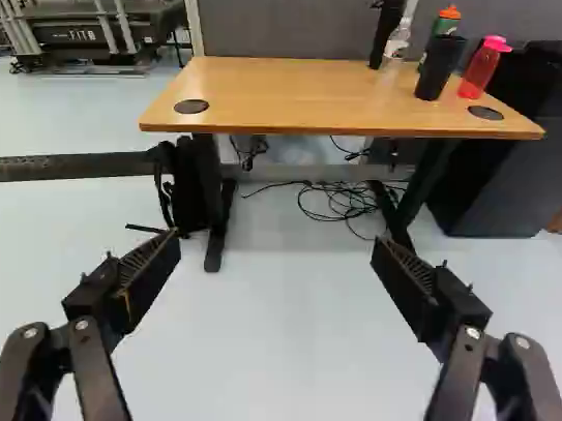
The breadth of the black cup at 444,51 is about 81mm.
